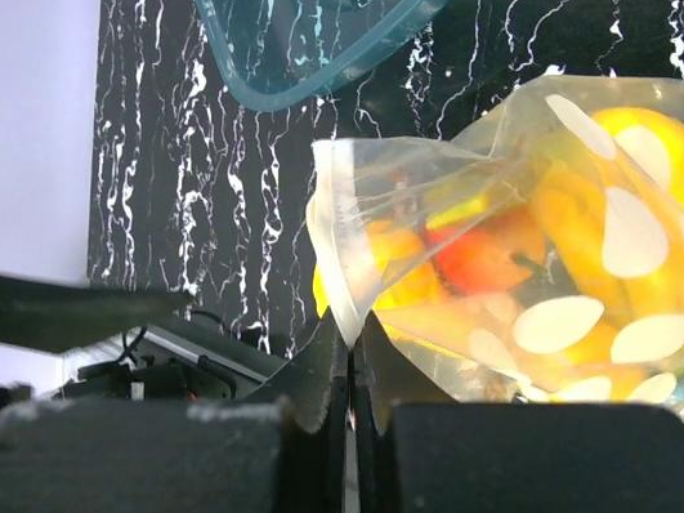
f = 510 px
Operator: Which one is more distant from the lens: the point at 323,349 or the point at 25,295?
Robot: The point at 25,295.
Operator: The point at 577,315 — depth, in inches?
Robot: 8.7 in.
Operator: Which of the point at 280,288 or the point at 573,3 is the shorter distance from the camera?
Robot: The point at 573,3.
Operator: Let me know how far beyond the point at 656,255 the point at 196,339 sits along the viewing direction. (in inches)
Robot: 15.8 in.
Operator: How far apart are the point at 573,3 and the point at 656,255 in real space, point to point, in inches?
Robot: 8.6 in.
